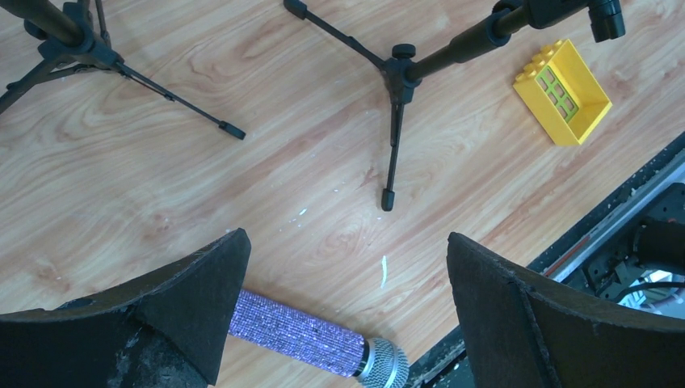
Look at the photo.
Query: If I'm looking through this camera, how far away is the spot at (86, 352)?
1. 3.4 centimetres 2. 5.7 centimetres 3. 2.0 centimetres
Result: 2
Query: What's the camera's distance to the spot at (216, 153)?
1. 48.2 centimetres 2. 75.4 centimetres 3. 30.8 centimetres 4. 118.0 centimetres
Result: 3
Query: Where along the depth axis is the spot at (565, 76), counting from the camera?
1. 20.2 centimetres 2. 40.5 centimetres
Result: 2
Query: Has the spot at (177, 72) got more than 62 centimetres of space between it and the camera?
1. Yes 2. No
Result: 2
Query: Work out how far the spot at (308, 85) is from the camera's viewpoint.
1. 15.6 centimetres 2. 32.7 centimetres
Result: 2
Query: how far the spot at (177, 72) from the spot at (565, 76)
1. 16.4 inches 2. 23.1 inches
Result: 1
